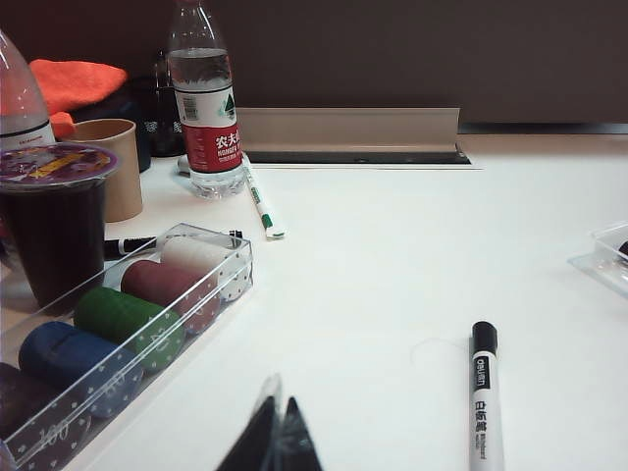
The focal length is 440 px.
If the image were mistakenly rotated a full 360 degrees, which side of centre would the black marker cap near (485, 334) land on, left or right?
Right.
Relative to the gripper in the camera image, which side does the black marker cap near (485, 334) leave unoccupied, left or right?
Left.
